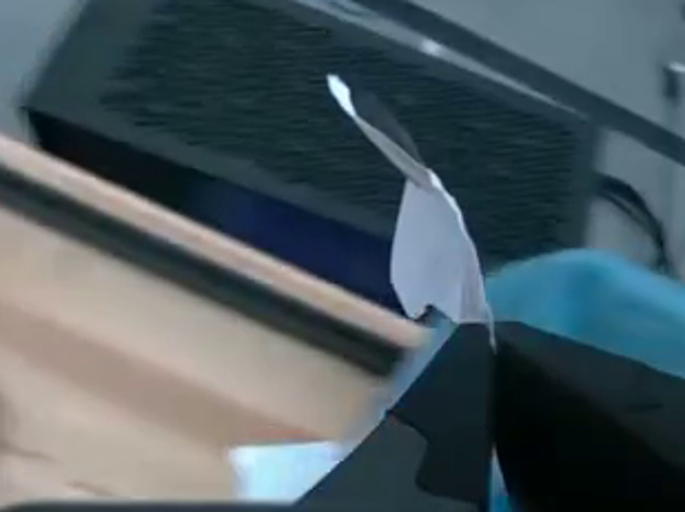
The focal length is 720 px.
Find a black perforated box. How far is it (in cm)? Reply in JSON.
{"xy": [180, 100], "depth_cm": 73.2}
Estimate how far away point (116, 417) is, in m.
0.43
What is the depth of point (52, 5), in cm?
135.1
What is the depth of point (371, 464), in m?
0.07
